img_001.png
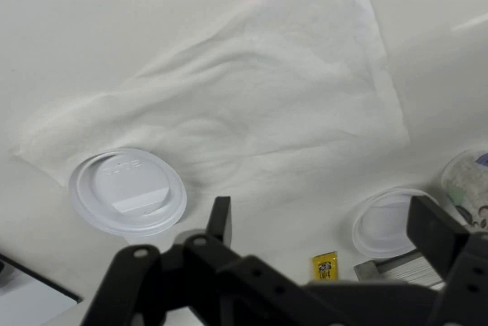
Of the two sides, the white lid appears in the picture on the left.
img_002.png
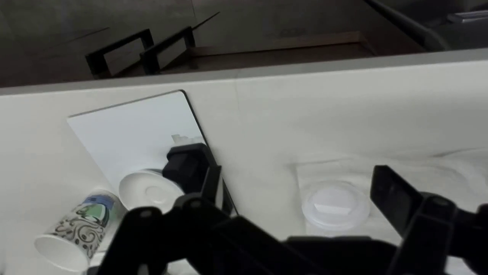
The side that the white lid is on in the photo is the right.
